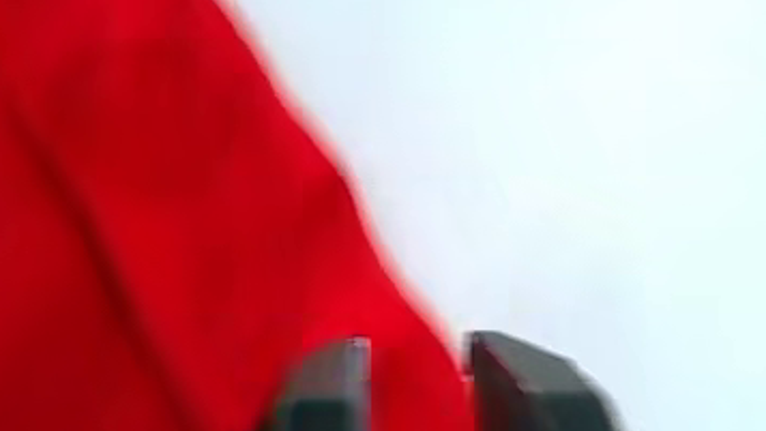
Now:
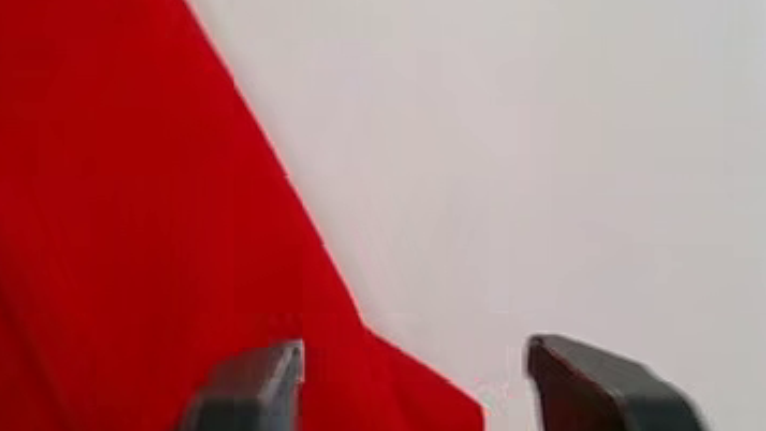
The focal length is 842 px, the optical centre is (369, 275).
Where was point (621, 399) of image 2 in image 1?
on the gripper
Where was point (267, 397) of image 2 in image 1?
on the gripper
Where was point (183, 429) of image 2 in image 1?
on the gripper
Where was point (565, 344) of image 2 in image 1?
on the gripper
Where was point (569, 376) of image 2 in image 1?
on the gripper
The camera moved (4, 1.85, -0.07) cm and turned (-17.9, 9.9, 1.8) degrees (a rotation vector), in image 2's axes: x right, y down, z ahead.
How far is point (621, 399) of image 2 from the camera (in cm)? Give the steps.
In image 1: it moves with the camera, so can't triangulate
Depth by eye ≈ 7.4 cm
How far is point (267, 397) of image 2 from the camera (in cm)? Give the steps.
In image 1: it moves with the camera, so can't triangulate
Depth by eye ≈ 7.6 cm
